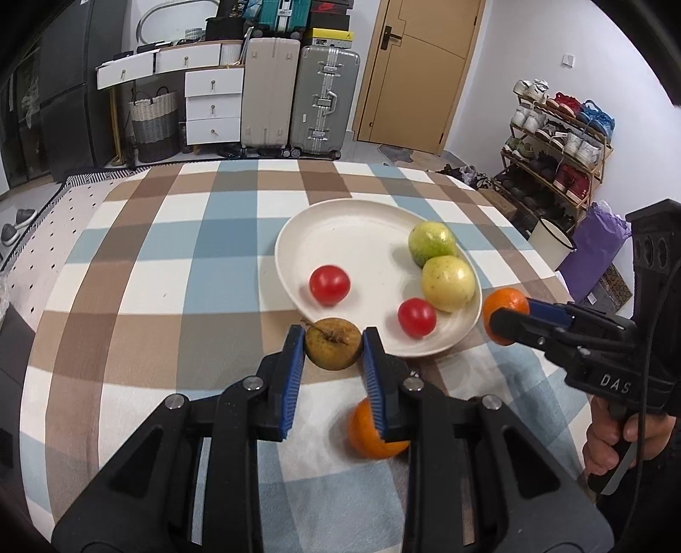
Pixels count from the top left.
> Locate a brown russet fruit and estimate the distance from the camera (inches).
<333, 350>, 4.5 inches
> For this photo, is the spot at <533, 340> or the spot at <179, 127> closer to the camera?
The spot at <533, 340>.
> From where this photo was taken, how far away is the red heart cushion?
No red heart cushion in view, so I can't say.
